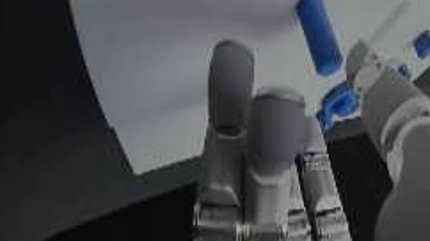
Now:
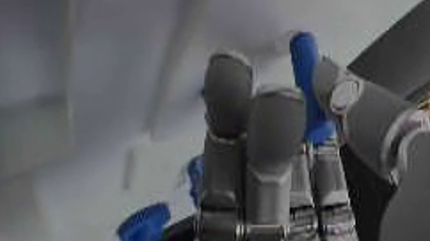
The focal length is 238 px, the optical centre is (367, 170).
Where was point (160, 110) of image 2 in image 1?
out of view
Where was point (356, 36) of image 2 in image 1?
out of view
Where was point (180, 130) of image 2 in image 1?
out of view
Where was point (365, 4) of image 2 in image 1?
out of view
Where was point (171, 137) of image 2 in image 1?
out of view
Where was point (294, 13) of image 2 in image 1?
out of view
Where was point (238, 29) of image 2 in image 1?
out of view
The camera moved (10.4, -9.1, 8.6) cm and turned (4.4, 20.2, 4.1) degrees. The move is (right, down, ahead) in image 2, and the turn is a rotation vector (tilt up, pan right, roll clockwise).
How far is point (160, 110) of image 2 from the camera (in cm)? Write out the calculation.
In image 1: out of view, so can't triangulate
Depth by eye ≈ 9.5 cm
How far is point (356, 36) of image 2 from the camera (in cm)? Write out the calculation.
In image 1: out of view, so can't triangulate
Depth by eye ≈ 17.4 cm
